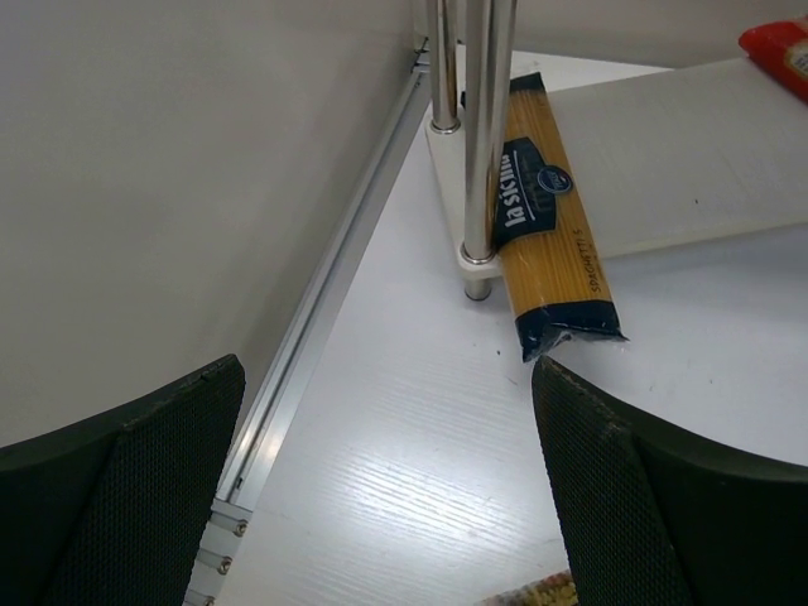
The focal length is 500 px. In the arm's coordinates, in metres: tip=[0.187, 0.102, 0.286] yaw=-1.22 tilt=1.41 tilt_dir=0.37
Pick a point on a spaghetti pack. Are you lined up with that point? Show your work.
Spaghetti pack: pixel (556, 240)
Spot straight below the gripper: (431, 506)
Offset right in the image ≈ 0.106 m
Offset up in the image ≈ 0.181 m
Image right, in the arm's axes = (cos(yaw), sin(yaw)) = (cos(-1.22), sin(-1.22)) = (0.344, -0.939)
Image up, in the arm's axes = (-sin(yaw), cos(yaw)) = (0.939, 0.344)
Move = offset right × image right + offset up × image up = 0.106 × (0.344, -0.939) + 0.181 × (0.939, 0.344) = (0.206, -0.037) m
Goal = tip + move = (0.187, 0.102) + (0.206, -0.037) = (0.393, 0.065) m
Distance to move = √(0.206² + (-0.037)²) = 0.209 m
Lined up (within 0.02 m)? 0.209 ≥ 0.02, so no
